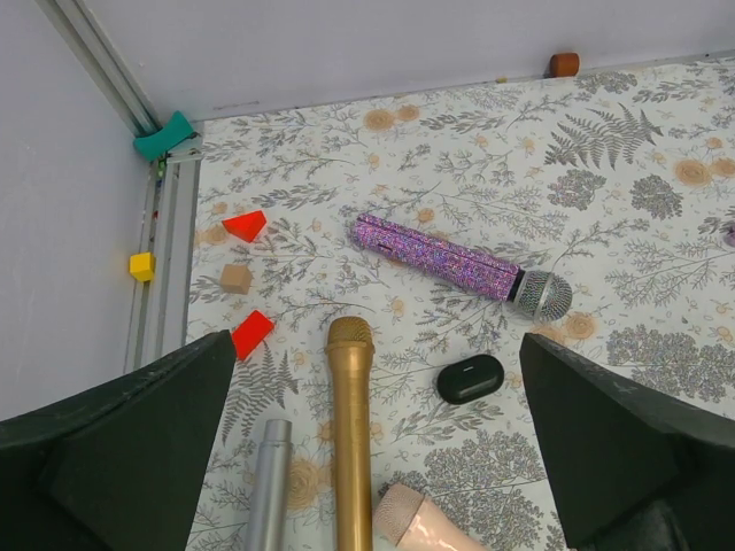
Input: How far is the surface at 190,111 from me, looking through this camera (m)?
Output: The surface at 190,111 sits about 0.69 metres away.
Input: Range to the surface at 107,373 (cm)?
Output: 55 centimetres or so.
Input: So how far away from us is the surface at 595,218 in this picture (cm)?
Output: Close to 56 centimetres.
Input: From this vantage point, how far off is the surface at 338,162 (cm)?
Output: Approximately 63 centimetres.
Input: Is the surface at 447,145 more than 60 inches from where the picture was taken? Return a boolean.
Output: false
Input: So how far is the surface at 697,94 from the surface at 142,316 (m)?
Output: Around 0.75 metres, point to point.
